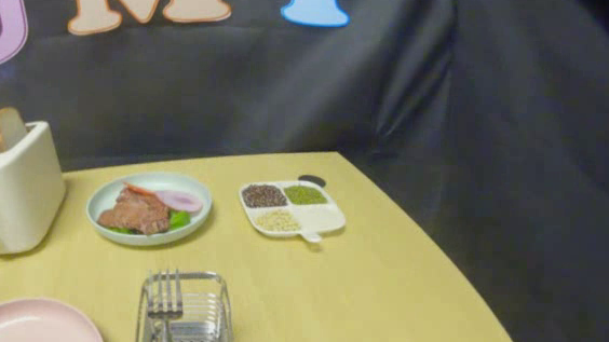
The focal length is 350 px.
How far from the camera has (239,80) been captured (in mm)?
817

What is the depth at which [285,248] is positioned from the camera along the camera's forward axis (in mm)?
507

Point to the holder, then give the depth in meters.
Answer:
(186, 334), 0.311 meters

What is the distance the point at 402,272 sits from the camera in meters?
0.499

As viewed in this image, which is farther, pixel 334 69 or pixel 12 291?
pixel 334 69

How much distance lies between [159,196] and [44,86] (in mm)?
463

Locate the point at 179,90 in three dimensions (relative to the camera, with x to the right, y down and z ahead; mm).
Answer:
(-271, -228, 780)

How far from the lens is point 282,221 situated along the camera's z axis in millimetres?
545

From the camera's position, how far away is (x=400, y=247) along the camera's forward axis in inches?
22.01

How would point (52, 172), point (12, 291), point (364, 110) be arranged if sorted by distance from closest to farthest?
point (12, 291)
point (52, 172)
point (364, 110)

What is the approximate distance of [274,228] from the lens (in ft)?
1.727

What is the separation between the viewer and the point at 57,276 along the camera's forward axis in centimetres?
36.4

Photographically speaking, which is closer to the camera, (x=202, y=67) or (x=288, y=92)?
(x=202, y=67)

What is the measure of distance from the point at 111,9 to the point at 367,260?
0.769 metres

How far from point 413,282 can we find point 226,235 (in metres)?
0.294

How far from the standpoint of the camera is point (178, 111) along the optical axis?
0.799m

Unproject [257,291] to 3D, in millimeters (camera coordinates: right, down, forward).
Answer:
(-54, 171, 413)

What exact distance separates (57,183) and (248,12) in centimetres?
60.7
